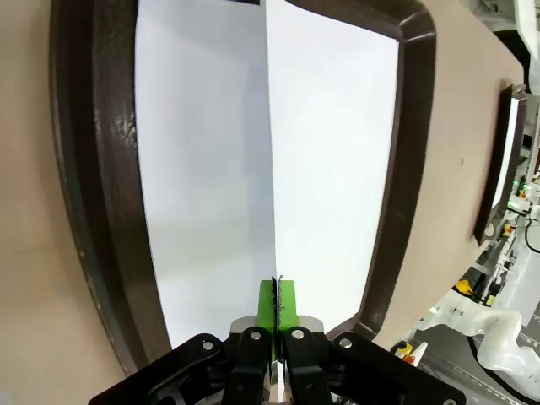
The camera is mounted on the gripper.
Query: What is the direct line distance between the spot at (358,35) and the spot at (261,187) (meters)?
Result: 0.139 meters
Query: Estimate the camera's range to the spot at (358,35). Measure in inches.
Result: 7.8 inches
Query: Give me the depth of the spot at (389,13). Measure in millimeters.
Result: 206 millimeters
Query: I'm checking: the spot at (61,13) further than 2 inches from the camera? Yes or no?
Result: Yes
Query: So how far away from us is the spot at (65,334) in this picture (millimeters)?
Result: 148 millimeters
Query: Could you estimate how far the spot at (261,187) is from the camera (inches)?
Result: 7.5 inches
